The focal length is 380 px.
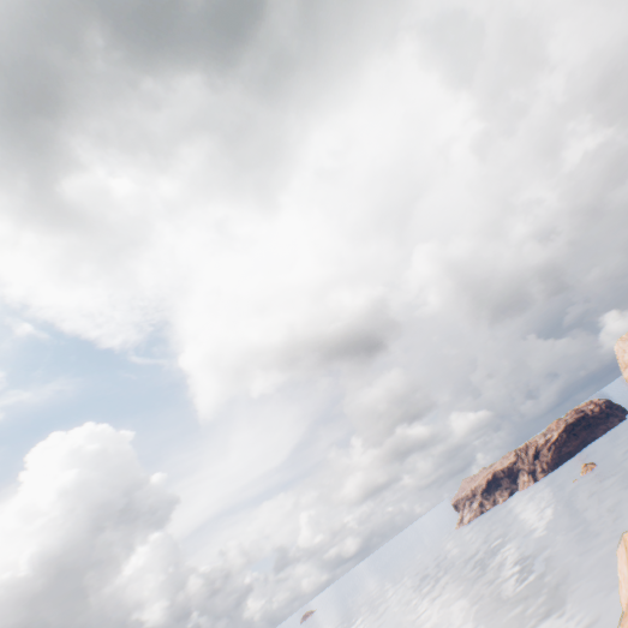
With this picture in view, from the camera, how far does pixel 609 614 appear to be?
51.5 meters

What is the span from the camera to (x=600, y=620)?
51.6 m

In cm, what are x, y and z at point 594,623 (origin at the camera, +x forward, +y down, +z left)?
(5181, 4366, -4022)

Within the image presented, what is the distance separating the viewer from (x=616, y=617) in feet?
163

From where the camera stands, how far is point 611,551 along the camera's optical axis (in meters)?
66.4

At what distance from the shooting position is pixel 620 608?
51006 millimetres

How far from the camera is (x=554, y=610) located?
6216 centimetres

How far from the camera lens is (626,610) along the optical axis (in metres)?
14.6

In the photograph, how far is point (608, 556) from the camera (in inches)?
2592

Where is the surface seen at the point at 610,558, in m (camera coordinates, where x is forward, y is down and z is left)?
(64.51, 43.14, -53.03)

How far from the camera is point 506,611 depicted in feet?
243

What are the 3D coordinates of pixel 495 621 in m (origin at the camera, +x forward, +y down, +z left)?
(73.47, 60.25, -36.40)
